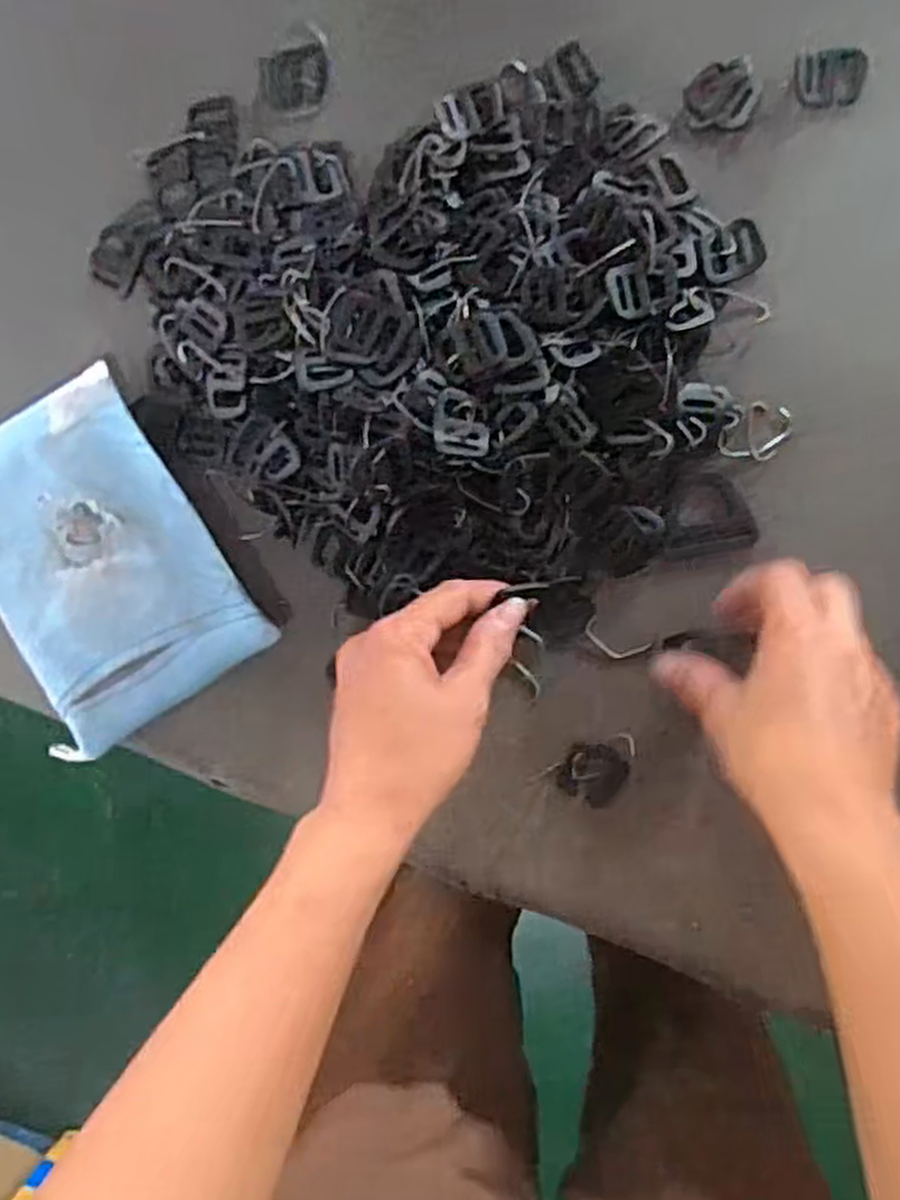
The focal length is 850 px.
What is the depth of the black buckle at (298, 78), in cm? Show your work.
Endpoints: (293, 46), (293, 113)
Physical span ≈ 3.2 cm
Span in pixels = 113 - 46 = 67 px
Depth = focal length * physical span / span in pixels = 850 * 3.2 / 67 = 40.6 cm
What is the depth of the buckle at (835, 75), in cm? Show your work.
Endpoints: (792, 78), (866, 78)
Physical span ≈ 3.4 cm
Span in pixels = 866 - 792 = 74 px
Depth = focal length * physical span / span in pixels = 850 * 3.4 / 74 = 39.1 cm
